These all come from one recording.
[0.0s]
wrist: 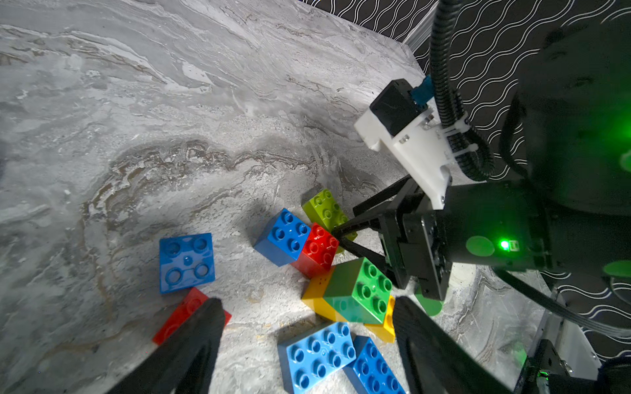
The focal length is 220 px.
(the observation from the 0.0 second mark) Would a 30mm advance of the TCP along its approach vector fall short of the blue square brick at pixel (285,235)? Yes.
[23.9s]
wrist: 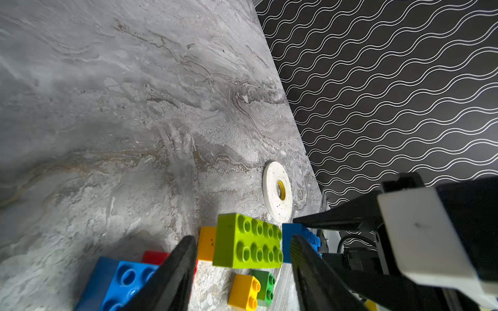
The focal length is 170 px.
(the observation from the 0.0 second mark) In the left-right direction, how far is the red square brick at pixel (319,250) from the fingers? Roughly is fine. 8mm right.
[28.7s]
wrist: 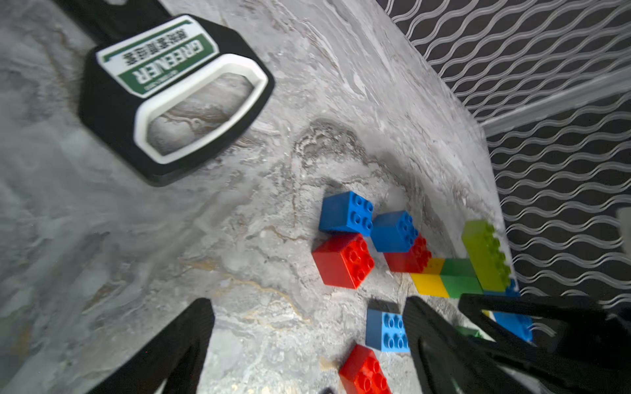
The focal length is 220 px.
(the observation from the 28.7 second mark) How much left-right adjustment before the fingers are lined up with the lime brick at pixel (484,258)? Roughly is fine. 178mm right.
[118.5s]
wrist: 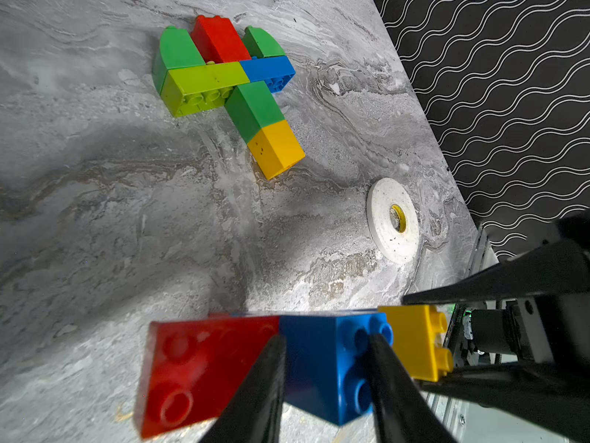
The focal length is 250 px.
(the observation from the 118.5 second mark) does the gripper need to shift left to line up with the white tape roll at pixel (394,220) No.
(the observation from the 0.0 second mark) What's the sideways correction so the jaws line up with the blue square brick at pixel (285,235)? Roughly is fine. 21mm left.
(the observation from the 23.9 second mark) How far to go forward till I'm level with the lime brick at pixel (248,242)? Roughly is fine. 21mm.
